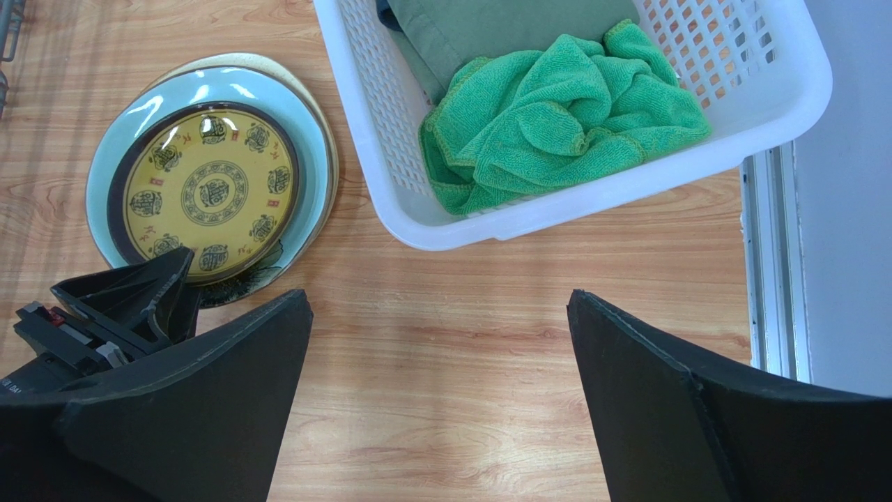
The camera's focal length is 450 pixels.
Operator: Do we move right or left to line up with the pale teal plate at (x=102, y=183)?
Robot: Left.
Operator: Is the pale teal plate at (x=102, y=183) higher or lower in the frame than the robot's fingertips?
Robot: Higher.
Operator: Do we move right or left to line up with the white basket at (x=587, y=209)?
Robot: Right.
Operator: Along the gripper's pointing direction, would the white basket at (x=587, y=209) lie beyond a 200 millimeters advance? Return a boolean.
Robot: False
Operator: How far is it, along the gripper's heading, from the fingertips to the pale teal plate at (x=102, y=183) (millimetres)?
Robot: About 184 millimeters.
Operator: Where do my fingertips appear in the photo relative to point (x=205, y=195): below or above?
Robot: Below.
